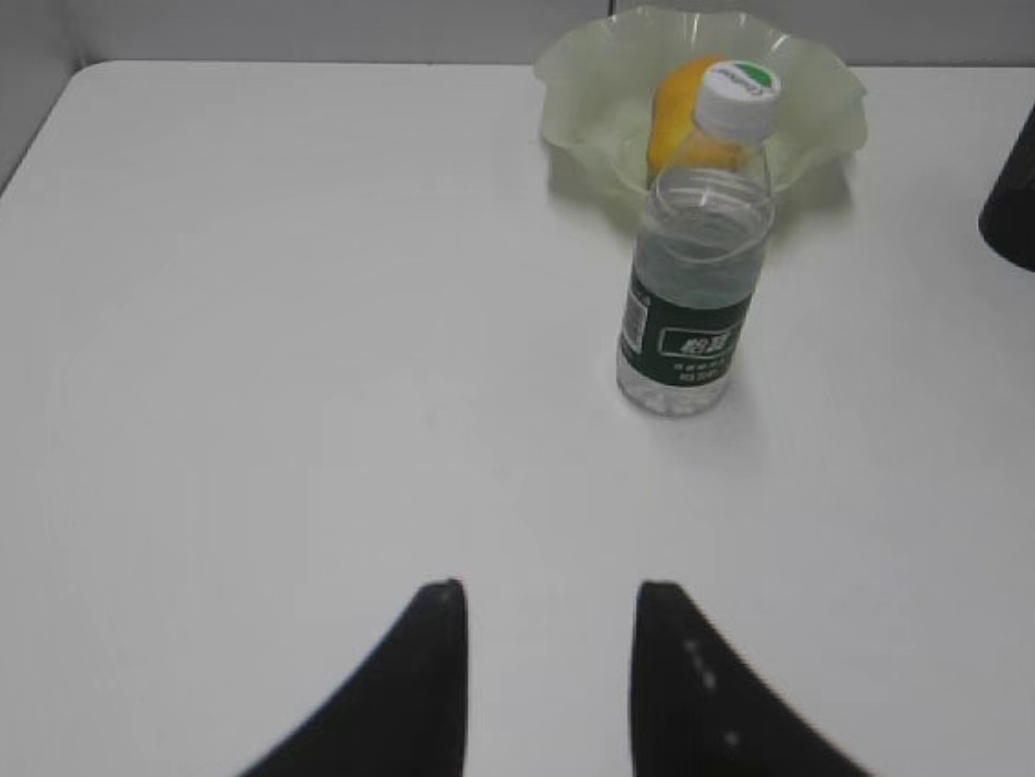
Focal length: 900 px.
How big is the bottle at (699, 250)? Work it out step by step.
Real span ≈ 16.7 cm
Edges: (659, 411), (747, 62)
Apparent span = √((747 - 659)² + (411 - 62)²) = 360 px
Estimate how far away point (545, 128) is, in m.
0.542
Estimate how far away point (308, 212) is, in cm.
55.7
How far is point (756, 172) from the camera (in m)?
0.372
